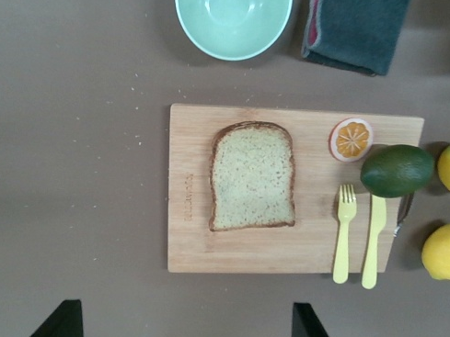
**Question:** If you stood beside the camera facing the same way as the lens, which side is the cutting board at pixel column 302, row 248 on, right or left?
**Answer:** Right

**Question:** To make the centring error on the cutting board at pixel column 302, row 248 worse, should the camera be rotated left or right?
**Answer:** Left

